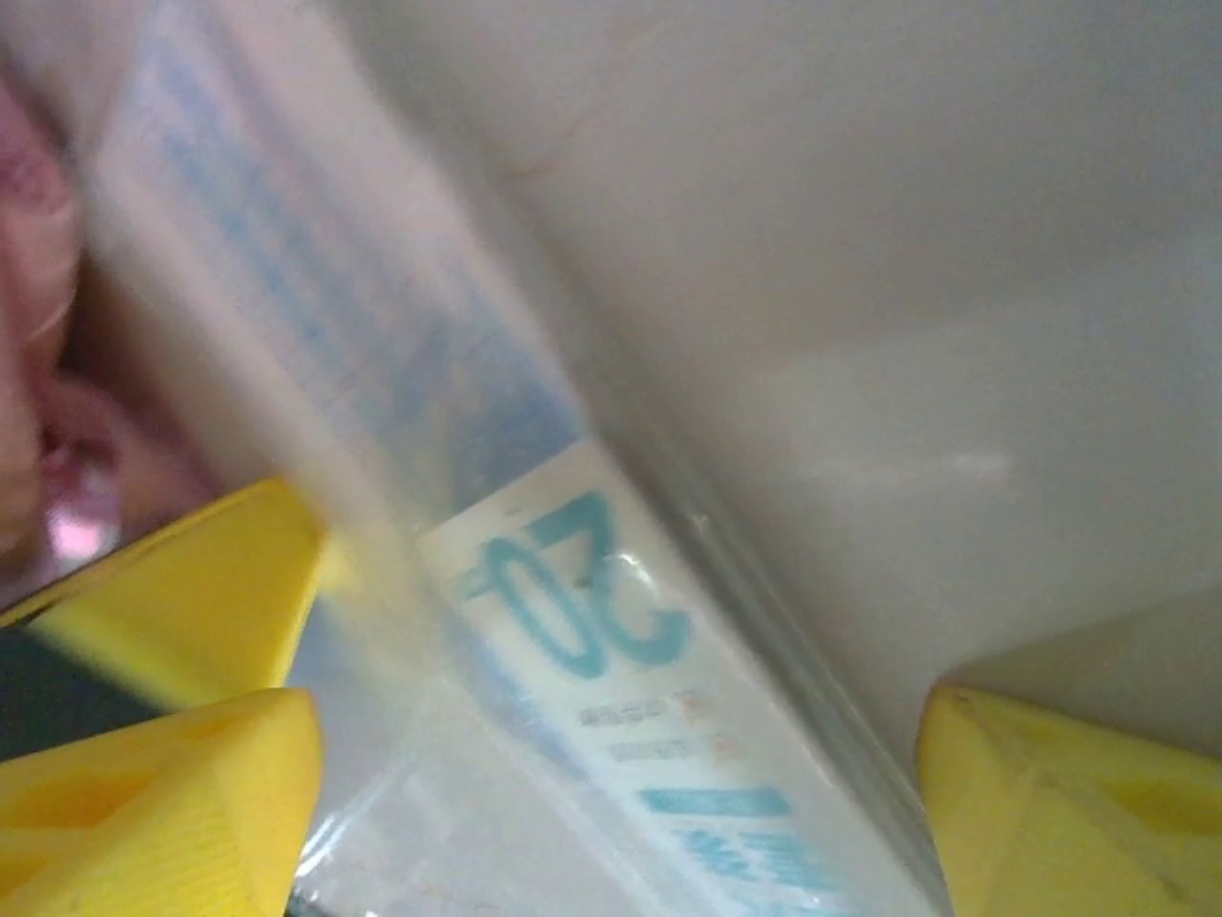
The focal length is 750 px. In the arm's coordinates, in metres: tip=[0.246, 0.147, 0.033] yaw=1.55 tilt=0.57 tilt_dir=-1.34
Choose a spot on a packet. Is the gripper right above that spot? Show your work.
Packet: pixel (573, 593)
Spot straight below the gripper: (691, 625)
Offset right in the image ~ -0.021 m
Offset up in the image ~ -0.004 m
Image right, in the arm's axes = (cos(yaw), sin(yaw)) = (cos(1.55), sin(1.55)) = (0.021, 1.000)
Image up, in the arm's axes = (-sin(yaw), cos(yaw)) = (-1.000, 0.021)
Move = offset right * image right + offset up * image up = -0.021 * (0.021, 1.000) + (-0.004) * (-1.000, 0.021) = (0.004, -0.021) m
Goal = tip + move = (0.246, 0.147) + (0.004, -0.021) = (0.250, 0.126) m
Length of the move = sqrt(0.004**2 + (-0.021)**2) = 0.021 m
Lined up (within 0.02 m)? 0.021 >= 0.02, so no
